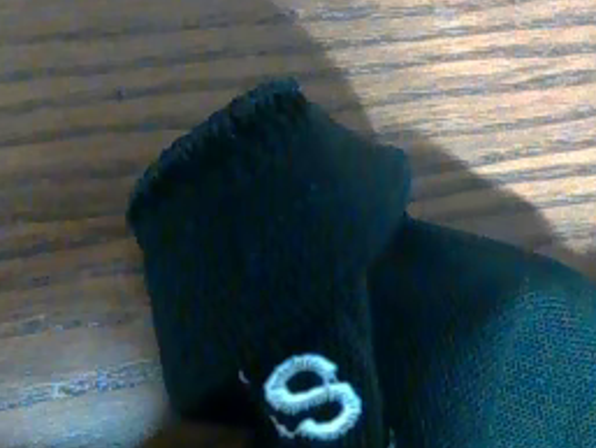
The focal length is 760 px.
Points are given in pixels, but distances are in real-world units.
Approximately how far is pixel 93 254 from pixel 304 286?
51 mm

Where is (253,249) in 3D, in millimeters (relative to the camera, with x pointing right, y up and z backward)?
(-5, -3, -94)

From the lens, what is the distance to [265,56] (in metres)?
0.136

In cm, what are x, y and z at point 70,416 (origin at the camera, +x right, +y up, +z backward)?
(-3.7, -3.2, -12.8)

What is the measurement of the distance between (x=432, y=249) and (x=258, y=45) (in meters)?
0.048

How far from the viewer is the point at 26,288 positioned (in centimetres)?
12.5

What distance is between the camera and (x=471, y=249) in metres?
0.138

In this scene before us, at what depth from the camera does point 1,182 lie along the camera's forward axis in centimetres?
12.3

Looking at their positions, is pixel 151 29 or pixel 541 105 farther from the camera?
pixel 541 105

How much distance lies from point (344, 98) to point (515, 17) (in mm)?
43

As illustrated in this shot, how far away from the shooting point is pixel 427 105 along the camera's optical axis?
0.146 meters

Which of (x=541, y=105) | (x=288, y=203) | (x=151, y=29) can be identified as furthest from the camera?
(x=541, y=105)

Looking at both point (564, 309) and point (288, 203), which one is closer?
point (288, 203)

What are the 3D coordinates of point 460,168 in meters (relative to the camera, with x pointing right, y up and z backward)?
(0.033, 0.011, -0.149)

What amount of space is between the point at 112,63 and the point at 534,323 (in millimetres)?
86

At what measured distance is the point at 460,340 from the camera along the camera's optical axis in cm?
13.0

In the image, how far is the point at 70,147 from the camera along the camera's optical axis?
0.413ft

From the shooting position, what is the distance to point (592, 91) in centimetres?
15.9

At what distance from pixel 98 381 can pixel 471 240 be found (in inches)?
2.80

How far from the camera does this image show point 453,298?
0.132 meters

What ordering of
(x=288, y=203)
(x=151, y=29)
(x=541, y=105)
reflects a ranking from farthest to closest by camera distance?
(x=541, y=105)
(x=151, y=29)
(x=288, y=203)

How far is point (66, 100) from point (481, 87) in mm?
80
